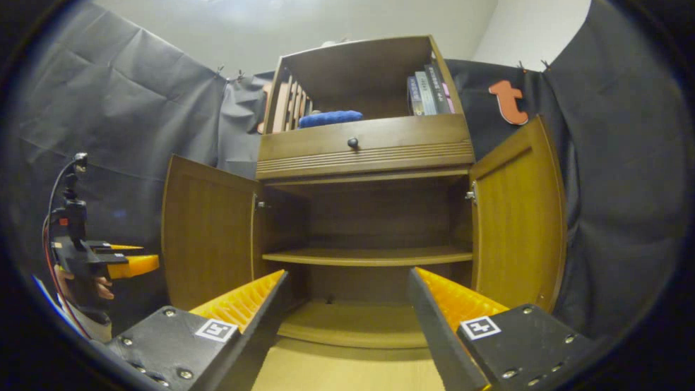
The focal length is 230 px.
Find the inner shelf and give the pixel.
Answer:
(367, 257)

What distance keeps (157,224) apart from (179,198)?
427mm

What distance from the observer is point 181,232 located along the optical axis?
1.121ft

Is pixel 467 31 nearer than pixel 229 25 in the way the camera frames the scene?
No

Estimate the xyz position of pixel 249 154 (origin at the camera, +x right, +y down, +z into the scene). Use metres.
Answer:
(-0.469, -0.218, 1.002)

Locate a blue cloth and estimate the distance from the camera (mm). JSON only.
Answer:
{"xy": [330, 118], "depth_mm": 596}

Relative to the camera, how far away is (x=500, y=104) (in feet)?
2.76

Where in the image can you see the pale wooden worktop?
(333, 386)

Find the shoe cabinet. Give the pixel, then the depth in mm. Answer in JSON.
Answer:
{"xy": [363, 152], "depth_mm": 528}

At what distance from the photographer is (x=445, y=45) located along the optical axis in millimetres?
1903

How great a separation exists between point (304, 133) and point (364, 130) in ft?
0.53

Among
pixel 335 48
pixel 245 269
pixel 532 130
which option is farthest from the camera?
pixel 335 48

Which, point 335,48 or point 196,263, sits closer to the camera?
point 196,263

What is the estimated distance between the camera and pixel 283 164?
22.51 inches

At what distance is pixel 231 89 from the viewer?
1.07 meters

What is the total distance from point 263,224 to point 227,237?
0.463 ft

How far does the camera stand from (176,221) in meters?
0.33

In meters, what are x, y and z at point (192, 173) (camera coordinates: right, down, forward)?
(-0.310, -0.044, 0.377)

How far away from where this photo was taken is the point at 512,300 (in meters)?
0.24

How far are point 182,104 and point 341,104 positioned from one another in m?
0.76

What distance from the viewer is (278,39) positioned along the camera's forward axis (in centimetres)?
176.8
